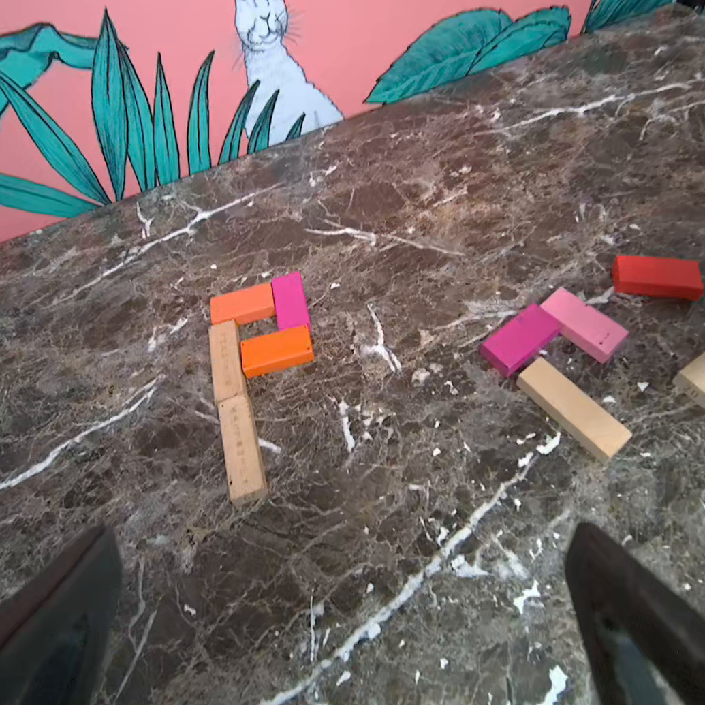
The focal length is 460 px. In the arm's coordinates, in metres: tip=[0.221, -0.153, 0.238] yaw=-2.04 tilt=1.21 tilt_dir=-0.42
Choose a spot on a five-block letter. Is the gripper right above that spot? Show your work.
Five-block letter: pixel (276, 351)
Spot straight below the gripper: (390, 666)
Offset right in the picture ≈ -0.080 m
Offset up in the picture ≈ 0.198 m
Picture right, in the arm's axes = (cos(yaw), sin(yaw)) = (cos(-2.04), sin(-2.04)) = (-0.452, -0.892)
Picture up, in the arm's axes = (-sin(yaw), cos(yaw)) = (0.892, -0.452)
Move = offset right * picture right + offset up * picture up = -0.080 * (-0.452, -0.892) + 0.198 * (0.892, -0.452) = (0.213, -0.018) m
New position = tip + move = (0.221, -0.153) + (0.213, -0.018) = (0.434, -0.171) m
Length of the move = sqrt(0.213^2 + (-0.018)^2) = 0.214 m
Lined up (within 0.02 m)? 0.214 >= 0.02, so no
